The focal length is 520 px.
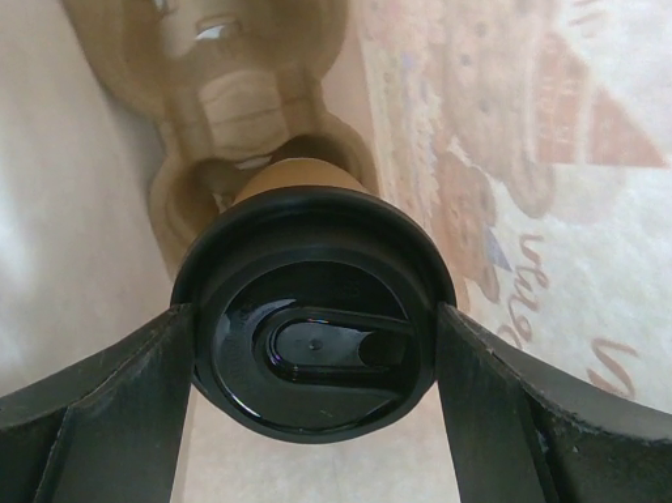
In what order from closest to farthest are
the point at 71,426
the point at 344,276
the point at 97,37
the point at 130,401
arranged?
the point at 71,426
the point at 130,401
the point at 344,276
the point at 97,37

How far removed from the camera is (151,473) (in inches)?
3.98

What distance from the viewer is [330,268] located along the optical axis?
138mm

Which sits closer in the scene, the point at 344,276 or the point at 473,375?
the point at 473,375

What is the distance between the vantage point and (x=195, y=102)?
220mm

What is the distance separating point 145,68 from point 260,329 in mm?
135

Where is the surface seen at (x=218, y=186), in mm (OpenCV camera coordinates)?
(-55, -31, 241)

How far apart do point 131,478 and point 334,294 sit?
68 mm

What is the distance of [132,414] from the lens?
0.299ft

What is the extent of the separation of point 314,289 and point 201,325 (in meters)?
0.033

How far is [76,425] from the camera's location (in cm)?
7.0

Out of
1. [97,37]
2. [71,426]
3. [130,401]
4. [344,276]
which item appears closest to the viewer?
[71,426]

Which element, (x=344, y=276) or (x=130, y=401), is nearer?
(x=130, y=401)

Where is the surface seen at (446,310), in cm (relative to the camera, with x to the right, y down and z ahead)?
(2.9, 1.6, 13.7)

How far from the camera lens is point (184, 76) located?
0.215 meters

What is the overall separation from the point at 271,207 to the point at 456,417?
7.2 cm

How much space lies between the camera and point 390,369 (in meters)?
0.148

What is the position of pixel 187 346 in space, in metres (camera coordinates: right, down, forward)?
(-0.038, 0.024, 0.129)

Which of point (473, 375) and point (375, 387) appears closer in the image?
point (473, 375)

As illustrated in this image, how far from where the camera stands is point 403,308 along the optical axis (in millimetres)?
140

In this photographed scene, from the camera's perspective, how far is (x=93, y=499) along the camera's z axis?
0.075 meters

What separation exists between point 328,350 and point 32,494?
0.093 metres
